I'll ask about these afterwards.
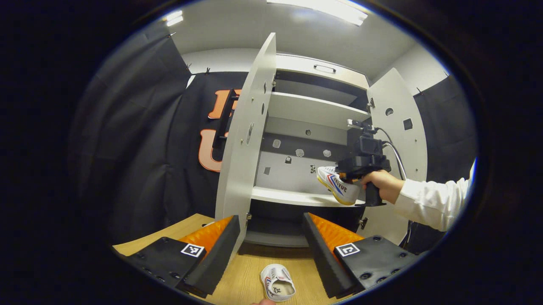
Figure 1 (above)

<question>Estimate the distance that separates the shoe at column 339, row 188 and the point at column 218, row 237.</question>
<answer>0.379 meters</answer>
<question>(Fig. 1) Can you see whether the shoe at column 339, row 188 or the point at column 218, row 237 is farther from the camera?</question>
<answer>the shoe at column 339, row 188</answer>
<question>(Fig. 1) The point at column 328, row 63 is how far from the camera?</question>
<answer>0.537 meters</answer>
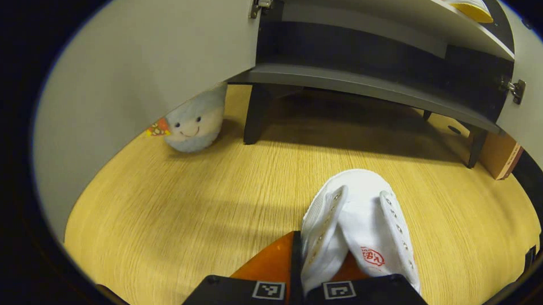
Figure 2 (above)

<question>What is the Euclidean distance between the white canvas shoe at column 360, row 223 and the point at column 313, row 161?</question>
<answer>0.156 meters</answer>
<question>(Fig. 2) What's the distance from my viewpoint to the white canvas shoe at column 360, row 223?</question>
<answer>0.110 meters</answer>
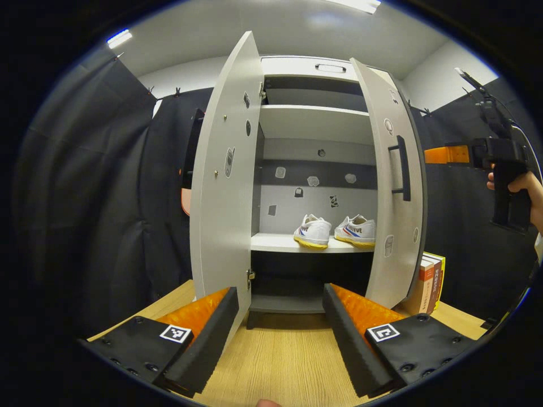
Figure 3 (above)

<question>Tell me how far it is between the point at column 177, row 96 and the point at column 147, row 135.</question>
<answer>0.403 meters</answer>
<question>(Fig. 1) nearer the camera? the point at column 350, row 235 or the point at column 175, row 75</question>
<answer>the point at column 350, row 235</answer>
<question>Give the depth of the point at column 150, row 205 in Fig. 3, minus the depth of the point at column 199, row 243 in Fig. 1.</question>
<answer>0.788 meters</answer>
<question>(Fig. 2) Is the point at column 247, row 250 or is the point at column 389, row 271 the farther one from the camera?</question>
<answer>the point at column 247, row 250</answer>
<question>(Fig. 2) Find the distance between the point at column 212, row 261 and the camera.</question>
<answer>0.144 meters</answer>
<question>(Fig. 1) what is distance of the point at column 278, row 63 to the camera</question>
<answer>0.551 meters</answer>
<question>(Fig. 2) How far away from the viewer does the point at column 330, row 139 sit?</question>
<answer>0.304 meters</answer>
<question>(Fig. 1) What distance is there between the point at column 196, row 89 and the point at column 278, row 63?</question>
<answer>0.737 meters</answer>
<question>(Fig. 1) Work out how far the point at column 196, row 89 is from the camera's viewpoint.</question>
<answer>0.886 meters</answer>
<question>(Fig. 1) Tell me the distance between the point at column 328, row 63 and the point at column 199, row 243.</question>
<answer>0.892 meters</answer>
